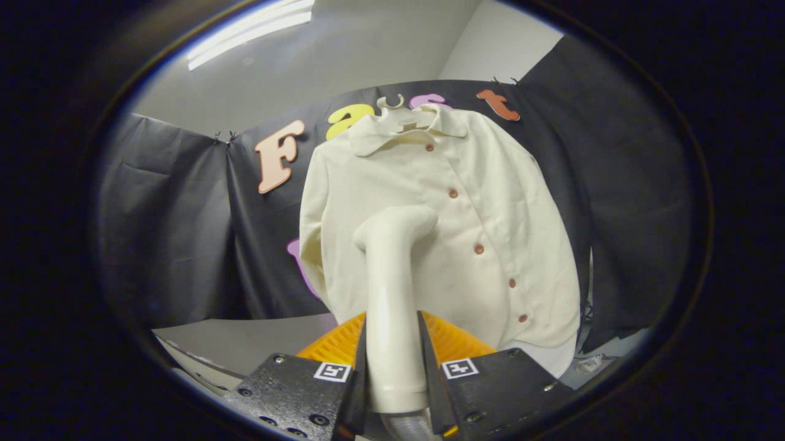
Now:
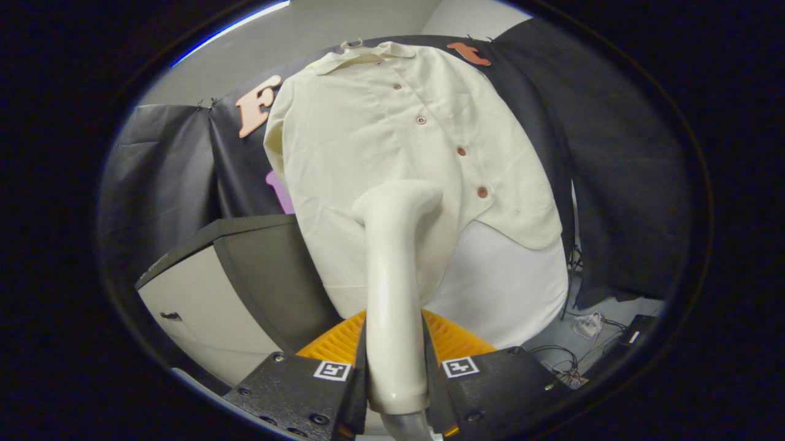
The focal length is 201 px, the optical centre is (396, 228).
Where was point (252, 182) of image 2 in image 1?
[271, 249]
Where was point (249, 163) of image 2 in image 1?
[269, 227]
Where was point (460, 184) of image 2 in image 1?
[510, 313]
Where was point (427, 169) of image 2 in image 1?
[482, 302]
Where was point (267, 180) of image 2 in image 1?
[289, 249]
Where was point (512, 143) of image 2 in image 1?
[559, 258]
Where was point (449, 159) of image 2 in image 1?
[503, 289]
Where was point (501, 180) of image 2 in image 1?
[544, 300]
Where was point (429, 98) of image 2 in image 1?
[487, 209]
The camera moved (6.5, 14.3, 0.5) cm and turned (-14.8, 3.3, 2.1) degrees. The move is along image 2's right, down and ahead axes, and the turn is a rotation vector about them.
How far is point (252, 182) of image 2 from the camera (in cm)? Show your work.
Match in image 1: (271, 249)
Lens distortion: too large to triangulate
Depth by eye ≈ 61.9 cm
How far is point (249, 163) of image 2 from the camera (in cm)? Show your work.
Match in image 1: (269, 227)
Lens distortion: too large to triangulate
Depth by eye ≈ 59.7 cm
